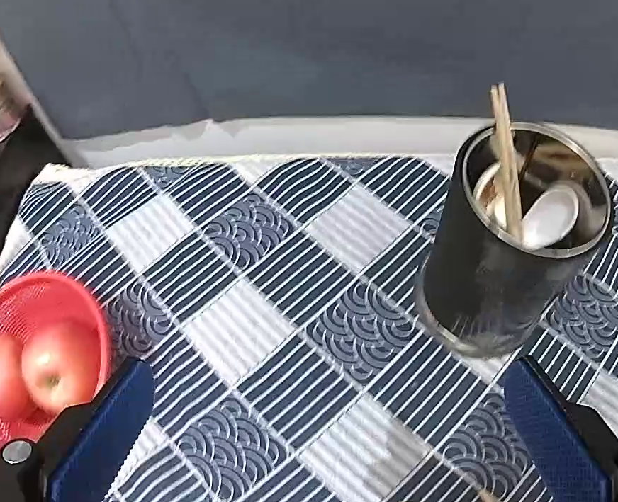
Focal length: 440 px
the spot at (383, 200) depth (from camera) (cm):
42.5
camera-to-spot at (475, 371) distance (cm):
33.2
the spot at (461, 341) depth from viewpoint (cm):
33.4
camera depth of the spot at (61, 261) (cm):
41.7
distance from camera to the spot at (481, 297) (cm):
26.5
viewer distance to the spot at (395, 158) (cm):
45.0
